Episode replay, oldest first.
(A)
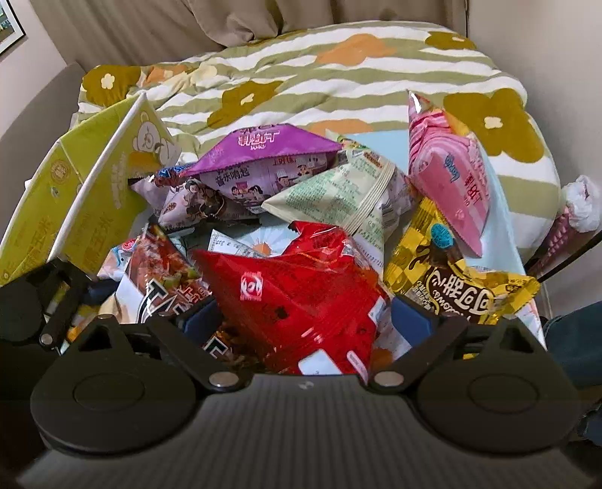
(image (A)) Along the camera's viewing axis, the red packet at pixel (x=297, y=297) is 0.113 m out.
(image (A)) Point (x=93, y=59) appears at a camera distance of 1.047 m.
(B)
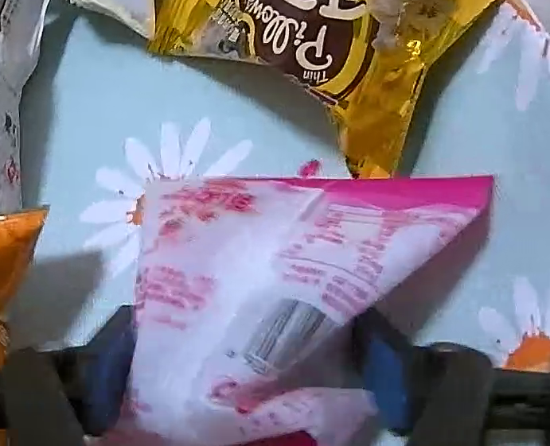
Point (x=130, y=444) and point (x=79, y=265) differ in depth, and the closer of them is point (x=130, y=444).
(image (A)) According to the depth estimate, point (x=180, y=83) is 0.924 m from the camera.
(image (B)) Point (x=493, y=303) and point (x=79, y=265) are 0.125 m apart.
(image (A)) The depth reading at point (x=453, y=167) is 0.179 m.
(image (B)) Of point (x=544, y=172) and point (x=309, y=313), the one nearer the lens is point (x=309, y=313).
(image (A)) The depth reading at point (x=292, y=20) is 1.020 m.
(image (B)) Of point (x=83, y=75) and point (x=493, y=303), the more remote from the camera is point (x=83, y=75).
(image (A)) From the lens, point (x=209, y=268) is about 0.111 m away.
